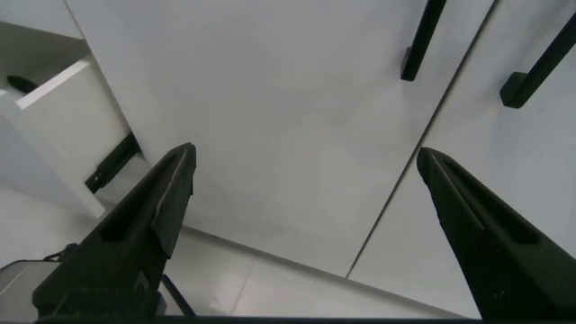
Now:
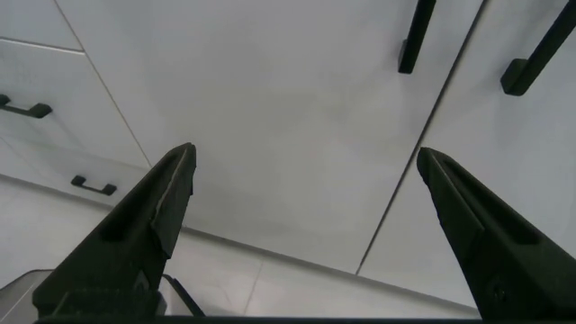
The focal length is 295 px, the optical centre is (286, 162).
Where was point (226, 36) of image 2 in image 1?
[231, 34]
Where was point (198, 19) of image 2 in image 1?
[204, 15]
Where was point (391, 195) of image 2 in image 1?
[387, 200]
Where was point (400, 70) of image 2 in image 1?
[402, 77]
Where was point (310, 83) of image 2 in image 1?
[312, 85]
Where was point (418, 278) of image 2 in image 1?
[408, 284]
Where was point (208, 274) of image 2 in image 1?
[198, 272]
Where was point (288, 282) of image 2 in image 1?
[278, 283]
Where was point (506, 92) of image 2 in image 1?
[505, 104]
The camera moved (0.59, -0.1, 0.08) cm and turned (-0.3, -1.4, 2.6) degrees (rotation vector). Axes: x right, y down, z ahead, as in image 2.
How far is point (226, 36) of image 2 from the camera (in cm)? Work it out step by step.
Same point in image 1: (231, 34)
Lens distortion: small
With the camera's turn undone = (231, 34) rotated by (0.3, 1.4, -2.6) degrees = (233, 35)
Shift in x = 233 - 226 = 7 px, too small to triangulate
Depth: about 27.4 cm
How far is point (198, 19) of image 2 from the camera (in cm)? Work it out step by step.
Same point in image 1: (204, 15)
Lens distortion: small
With the camera's turn undone = (204, 15) rotated by (0.3, 1.4, -2.6) degrees = (205, 18)
Shift in x = 205 - 198 = 7 px, too small to triangulate
Depth: about 27.0 cm
